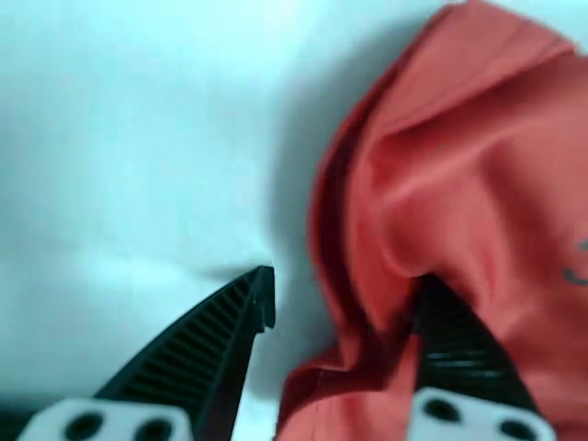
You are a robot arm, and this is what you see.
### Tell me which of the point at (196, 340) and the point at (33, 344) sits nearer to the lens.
point at (196, 340)

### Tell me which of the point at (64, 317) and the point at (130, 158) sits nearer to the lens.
point at (130, 158)

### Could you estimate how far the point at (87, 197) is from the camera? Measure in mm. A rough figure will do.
121

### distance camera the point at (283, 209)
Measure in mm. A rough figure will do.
125

